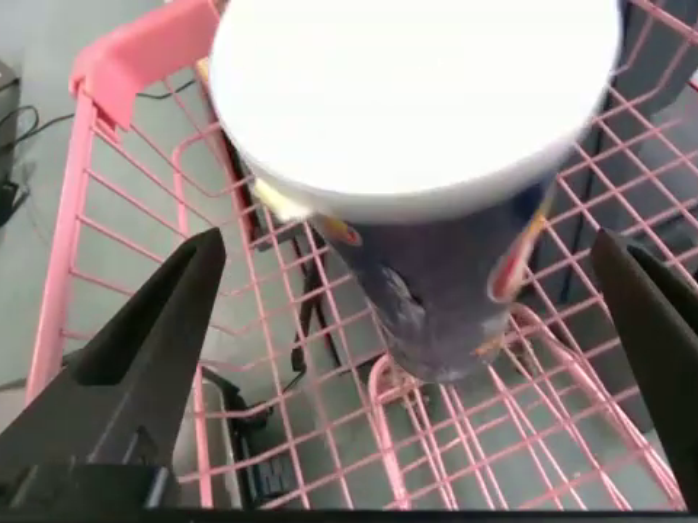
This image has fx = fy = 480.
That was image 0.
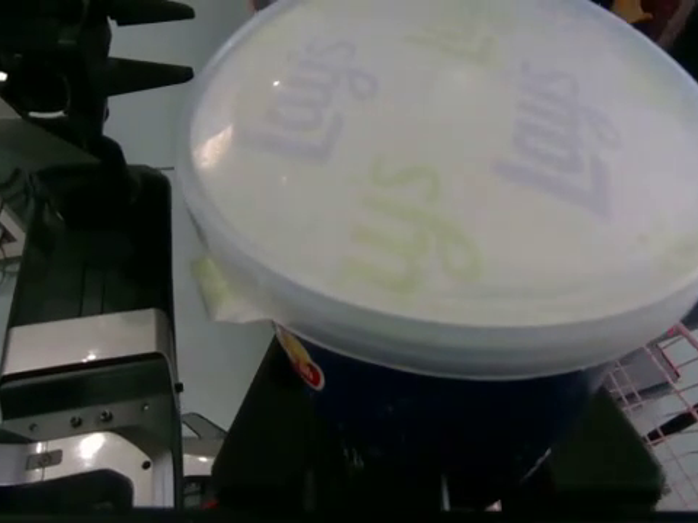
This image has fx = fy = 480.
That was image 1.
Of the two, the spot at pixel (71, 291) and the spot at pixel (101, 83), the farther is the spot at pixel (71, 291).
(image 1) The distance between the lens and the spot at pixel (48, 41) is 367 mm.
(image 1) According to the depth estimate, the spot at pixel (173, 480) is 412 mm from the camera.
